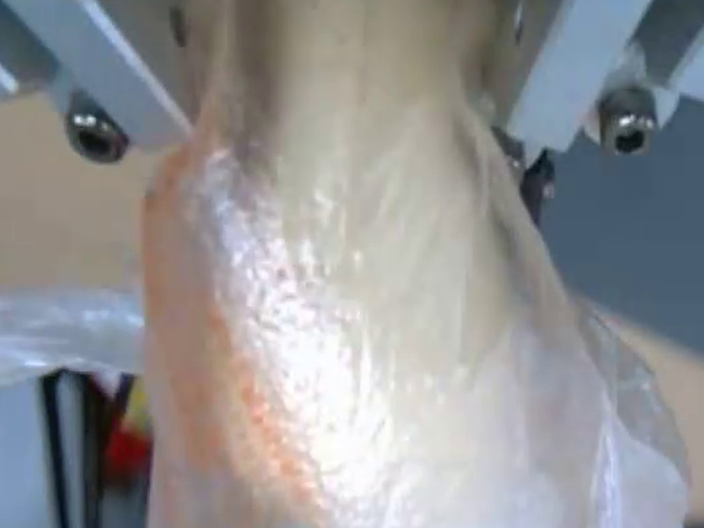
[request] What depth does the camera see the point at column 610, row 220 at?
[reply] 346 millimeters.
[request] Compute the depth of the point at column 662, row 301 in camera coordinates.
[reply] 386 millimeters.
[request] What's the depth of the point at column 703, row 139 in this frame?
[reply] 296 millimeters.
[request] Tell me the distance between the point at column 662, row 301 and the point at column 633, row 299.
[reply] 19 millimeters.
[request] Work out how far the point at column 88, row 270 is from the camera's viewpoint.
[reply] 481 millimeters.
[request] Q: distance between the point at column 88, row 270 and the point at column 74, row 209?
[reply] 55 millimeters.
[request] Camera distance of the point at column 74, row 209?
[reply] 434 millimeters.
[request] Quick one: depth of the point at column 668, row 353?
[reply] 424 millimeters.
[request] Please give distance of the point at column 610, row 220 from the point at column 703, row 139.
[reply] 63 millimeters.
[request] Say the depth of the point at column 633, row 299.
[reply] 390 millimeters.
